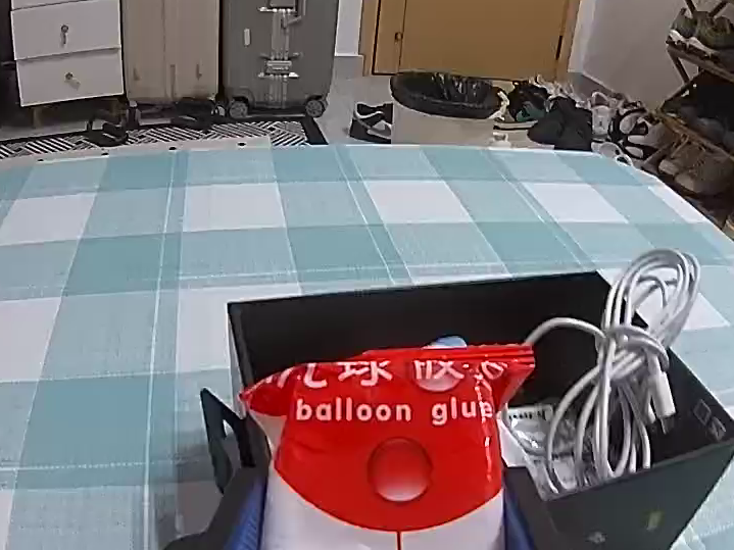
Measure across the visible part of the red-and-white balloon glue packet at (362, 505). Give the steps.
Physical span ≈ 4.2 cm
Endpoints: (265, 506), (501, 504)
Apparent span = √((501 − 265)² + (506 − 504)²) = 236 px
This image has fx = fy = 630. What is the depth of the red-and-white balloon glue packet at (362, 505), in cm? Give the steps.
Depth = focal length × physical span / apparent span = 630 × 4.2 / 236 = 11.2 cm
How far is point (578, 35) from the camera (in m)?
2.422
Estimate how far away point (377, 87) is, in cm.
220.1
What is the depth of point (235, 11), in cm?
163.8
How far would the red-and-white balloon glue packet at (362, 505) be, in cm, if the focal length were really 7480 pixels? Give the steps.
Depth = focal length × physical span / apparent span = 7480 × 4.2 / 236 = 133.1 cm
